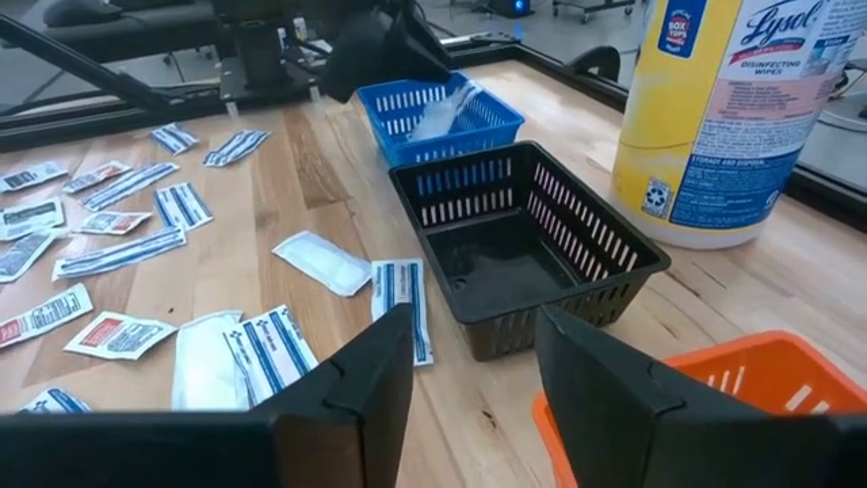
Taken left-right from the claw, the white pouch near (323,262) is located 9.1 cm to the left.
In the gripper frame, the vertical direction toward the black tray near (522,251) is down.
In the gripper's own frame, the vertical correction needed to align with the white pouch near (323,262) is 6.5 cm down.
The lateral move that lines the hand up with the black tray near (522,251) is 5.0 cm to the right.
